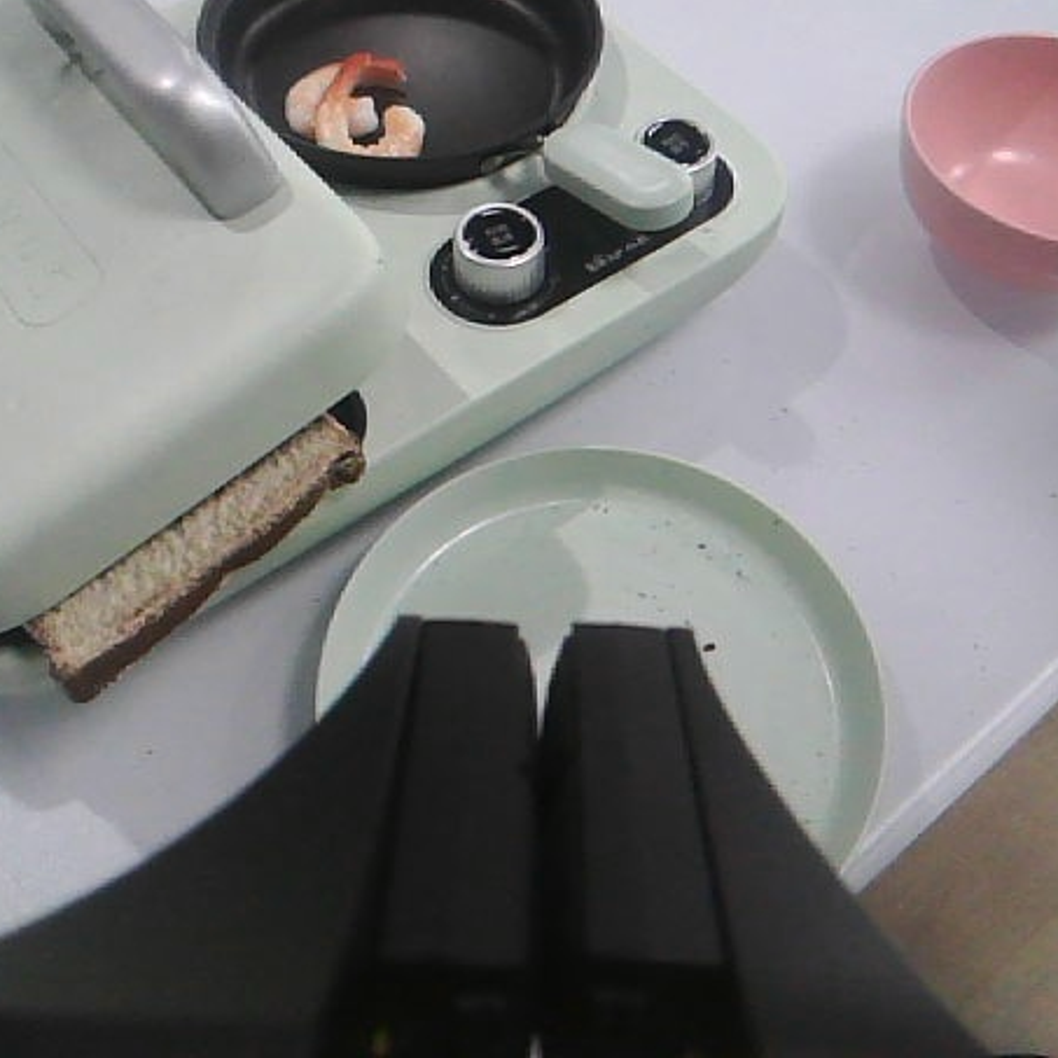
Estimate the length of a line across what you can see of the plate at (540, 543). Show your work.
Actual size ≈ 18.1 cm
Edges: (374, 547), (880, 698)
Apparent size = √((880 - 374)² + (698 - 547)²) = 528 px
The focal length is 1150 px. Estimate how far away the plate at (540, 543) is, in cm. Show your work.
Distance = focal length × actual size / apparent size = 1150 × 18.1 / 528 = 39.4 cm
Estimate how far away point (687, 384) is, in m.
0.481
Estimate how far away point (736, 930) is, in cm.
7.2
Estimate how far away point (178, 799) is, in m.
0.373
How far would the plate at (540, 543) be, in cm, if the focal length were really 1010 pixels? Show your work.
Distance = focal length × actual size / apparent size = 1010 × 18.1 / 528 = 34.6 cm
